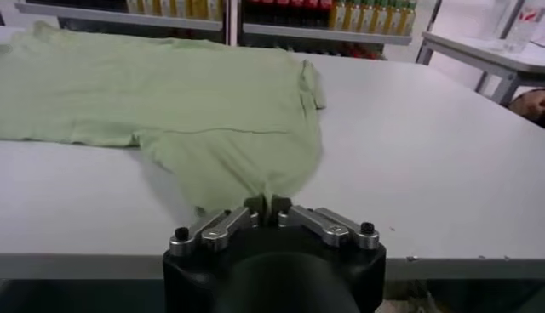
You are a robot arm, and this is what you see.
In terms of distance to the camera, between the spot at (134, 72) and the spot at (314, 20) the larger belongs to the spot at (314, 20).
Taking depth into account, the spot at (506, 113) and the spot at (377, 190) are thirty-six centimetres apart.
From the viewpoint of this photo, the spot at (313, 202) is twenty-three centimetres away.
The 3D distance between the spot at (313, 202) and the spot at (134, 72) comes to thirty-seven centimetres.
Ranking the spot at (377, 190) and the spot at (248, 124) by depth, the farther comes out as the spot at (248, 124).
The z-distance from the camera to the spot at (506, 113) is forty-five centimetres.
